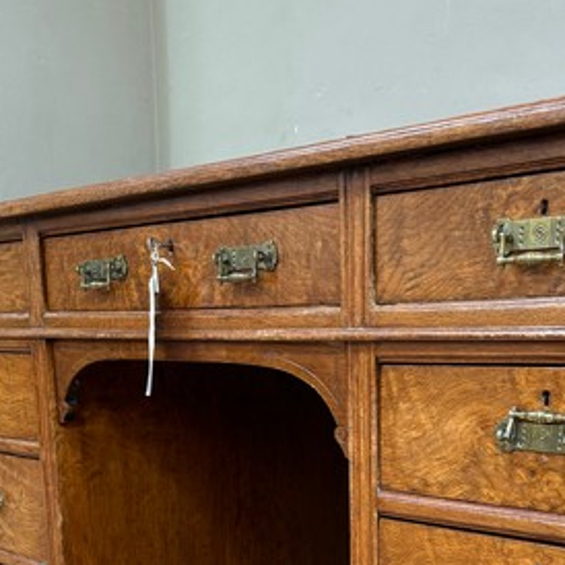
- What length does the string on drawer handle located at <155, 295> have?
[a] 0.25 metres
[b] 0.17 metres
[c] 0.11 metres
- b
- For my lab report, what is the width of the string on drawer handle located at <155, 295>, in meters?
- 0.01 metres
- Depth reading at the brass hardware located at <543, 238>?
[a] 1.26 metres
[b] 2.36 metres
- a
